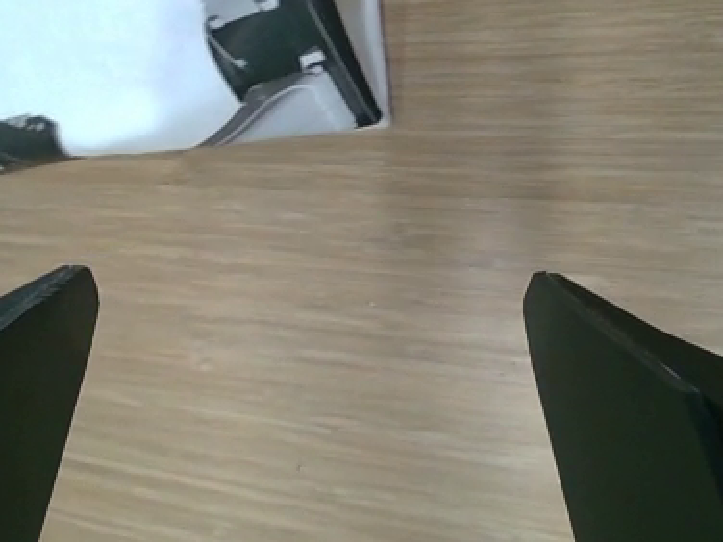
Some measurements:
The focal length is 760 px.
Judging from the image, how far is point x=439, y=152 from point x=154, y=356, in inches? Answer: roughly 7 in
Depth reading at point x=645, y=162, in inches? Answer: roughly 11 in
How far into the scene is point x=423, y=227, counting from the camera, in inches? Answer: roughly 12 in
So how far away from us is point x=214, y=356 in this picture, in inches? Answer: roughly 14 in
What's the camera depth reading for point x=420, y=525, in inches? Answer: roughly 13 in
Seen from the camera, which is farther off, point x=154, y=356 or point x=41, y=341? Answer: point x=154, y=356
what is distance of point x=439, y=152 to the camera
Measure in inches. Answer: roughly 12 in
